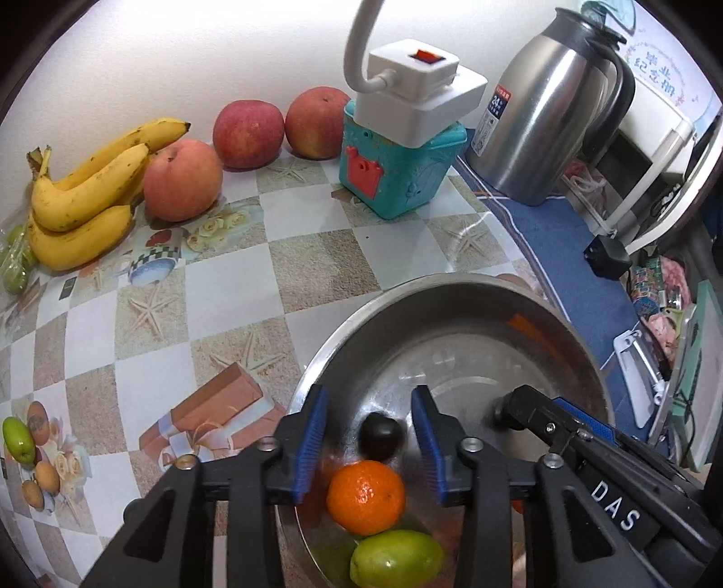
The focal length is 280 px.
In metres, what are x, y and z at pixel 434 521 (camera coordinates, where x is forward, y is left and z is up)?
(0.132, -0.042, -0.123)

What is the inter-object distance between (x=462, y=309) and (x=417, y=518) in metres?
0.136

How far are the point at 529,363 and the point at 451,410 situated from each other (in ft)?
0.253

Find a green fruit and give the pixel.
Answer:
(396,558)

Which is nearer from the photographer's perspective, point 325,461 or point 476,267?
point 325,461

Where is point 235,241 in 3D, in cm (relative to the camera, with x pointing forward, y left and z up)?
(18.8, 9.9, 5.8)

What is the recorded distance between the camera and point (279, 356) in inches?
6.27

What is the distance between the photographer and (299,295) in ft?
0.584

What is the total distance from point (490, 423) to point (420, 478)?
0.060 meters

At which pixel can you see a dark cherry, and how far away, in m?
(381, 436), 0.138 m

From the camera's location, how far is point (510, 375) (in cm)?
18.0

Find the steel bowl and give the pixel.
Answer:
(452, 294)

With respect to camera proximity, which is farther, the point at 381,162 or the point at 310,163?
the point at 310,163

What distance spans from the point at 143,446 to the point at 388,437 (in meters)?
0.154

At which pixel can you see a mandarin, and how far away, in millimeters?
(364, 496), 107 millimeters

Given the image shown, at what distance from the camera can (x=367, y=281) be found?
19.2 centimetres

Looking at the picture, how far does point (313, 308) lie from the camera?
17.6 centimetres

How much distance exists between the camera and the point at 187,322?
6.14 inches

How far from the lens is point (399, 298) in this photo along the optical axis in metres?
0.152

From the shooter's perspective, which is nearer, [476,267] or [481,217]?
[476,267]

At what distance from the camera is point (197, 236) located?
0.185 meters
